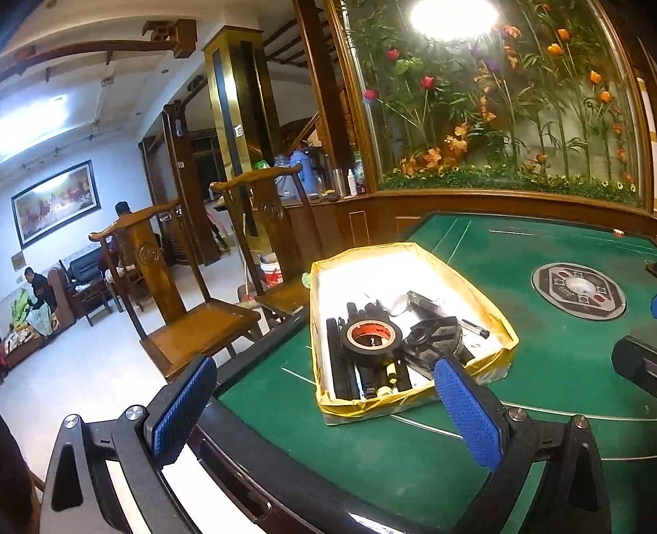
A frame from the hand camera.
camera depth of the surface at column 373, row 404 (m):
0.2
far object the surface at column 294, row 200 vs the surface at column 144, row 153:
surface at column 144, row 153
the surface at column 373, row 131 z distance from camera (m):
1.5
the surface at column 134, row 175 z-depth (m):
3.7
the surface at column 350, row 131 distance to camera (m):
1.6
